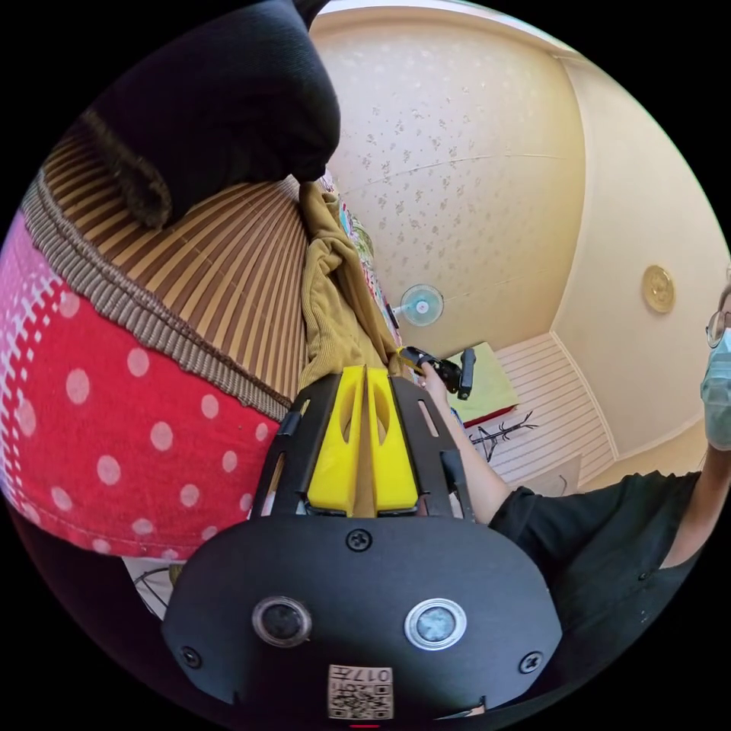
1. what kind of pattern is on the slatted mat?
Alternating light and dark brown stripes
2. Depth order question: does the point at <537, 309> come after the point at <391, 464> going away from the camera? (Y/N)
Y
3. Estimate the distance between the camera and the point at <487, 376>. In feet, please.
9 feet
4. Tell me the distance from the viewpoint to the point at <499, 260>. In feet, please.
6 feet
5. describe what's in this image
A wide fisheye view from a gripper with yellow fingers over a bed with a slatted mat and bedding, with a khaki garment just ahead and a person in a face mask and dark shirt at the right.
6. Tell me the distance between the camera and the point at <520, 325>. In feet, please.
9 feet
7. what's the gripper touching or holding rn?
The khaki cloth at its fingertips, it seems
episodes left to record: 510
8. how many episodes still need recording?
There are 510 episodes left to record.
